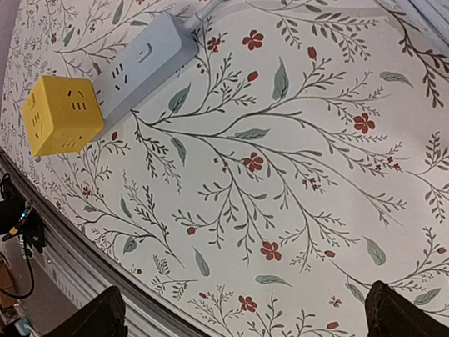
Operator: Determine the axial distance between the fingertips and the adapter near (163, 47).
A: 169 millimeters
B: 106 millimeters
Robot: A
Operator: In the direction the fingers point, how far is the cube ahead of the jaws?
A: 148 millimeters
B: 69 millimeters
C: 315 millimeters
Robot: A
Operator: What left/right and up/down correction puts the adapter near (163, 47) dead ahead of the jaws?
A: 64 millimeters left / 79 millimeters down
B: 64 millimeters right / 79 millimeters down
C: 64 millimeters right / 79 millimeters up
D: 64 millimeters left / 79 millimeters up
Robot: D
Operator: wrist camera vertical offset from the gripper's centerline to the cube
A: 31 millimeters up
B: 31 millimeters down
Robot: A
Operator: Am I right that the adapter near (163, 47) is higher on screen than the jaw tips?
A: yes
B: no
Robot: A
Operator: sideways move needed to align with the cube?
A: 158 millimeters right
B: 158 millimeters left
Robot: B
